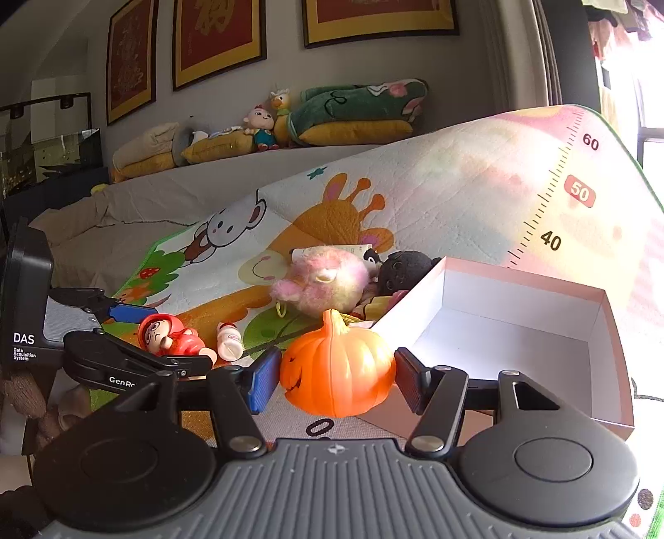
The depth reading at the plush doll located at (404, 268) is 32.0 centimeters.
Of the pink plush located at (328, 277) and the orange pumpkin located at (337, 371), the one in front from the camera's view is the orange pumpkin.
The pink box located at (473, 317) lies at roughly 33.4 centimeters from the camera.
